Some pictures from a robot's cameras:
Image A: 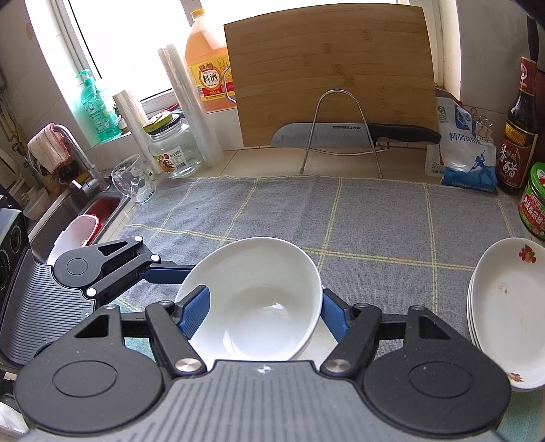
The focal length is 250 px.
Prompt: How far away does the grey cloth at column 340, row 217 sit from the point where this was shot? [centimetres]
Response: 35.9 cm

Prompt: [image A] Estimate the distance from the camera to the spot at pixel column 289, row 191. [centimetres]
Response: 42.5 cm

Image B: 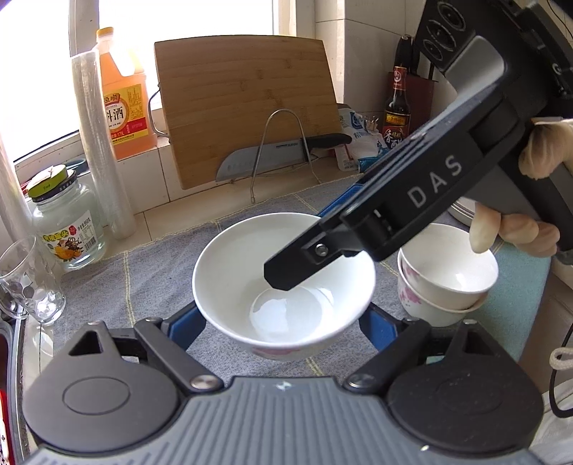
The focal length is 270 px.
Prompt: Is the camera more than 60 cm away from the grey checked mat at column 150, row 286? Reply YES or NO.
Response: NO

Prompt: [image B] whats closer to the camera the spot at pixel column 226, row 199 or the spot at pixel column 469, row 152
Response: the spot at pixel column 469, row 152

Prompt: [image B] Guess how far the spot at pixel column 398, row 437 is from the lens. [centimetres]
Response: 3.8 cm

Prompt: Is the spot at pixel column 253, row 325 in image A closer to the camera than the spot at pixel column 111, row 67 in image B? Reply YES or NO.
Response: YES

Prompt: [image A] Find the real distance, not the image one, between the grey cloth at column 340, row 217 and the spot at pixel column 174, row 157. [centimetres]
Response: 38.0 cm

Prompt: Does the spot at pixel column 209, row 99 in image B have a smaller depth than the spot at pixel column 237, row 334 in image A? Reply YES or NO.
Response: NO

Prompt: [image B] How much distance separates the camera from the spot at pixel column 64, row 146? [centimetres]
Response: 38.0 cm

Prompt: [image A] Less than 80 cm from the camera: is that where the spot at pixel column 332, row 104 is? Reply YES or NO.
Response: YES

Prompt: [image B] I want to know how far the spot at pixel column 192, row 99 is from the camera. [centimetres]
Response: 35.6 cm

